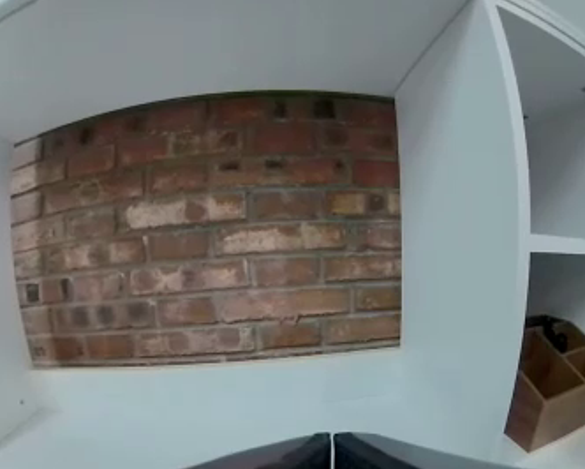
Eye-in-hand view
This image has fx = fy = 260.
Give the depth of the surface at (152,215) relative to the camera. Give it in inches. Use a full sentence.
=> The camera sees the surface at (152,215) at a depth of 18.6 in.
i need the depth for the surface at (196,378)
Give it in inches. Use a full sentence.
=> The distance from the camera to the surface at (196,378) is 14.8 in.
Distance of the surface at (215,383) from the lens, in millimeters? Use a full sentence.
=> The distance from the camera to the surface at (215,383) is 374 mm.
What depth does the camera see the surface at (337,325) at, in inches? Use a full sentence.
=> Relative to the camera, the surface at (337,325) sits at a depth of 18.4 in.
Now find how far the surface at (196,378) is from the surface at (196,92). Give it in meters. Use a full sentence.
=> The surface at (196,92) and the surface at (196,378) sit about 0.449 m from each other.
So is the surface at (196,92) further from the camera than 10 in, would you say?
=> Yes.
